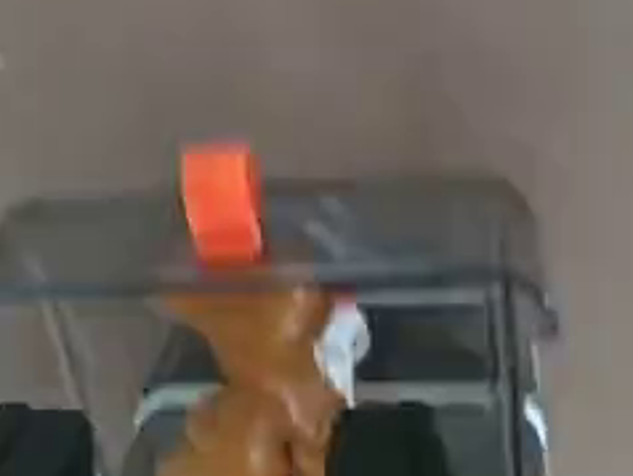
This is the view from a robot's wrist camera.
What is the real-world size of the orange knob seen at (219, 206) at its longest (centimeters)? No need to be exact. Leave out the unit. 3
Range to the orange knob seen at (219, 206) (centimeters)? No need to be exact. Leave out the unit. 21
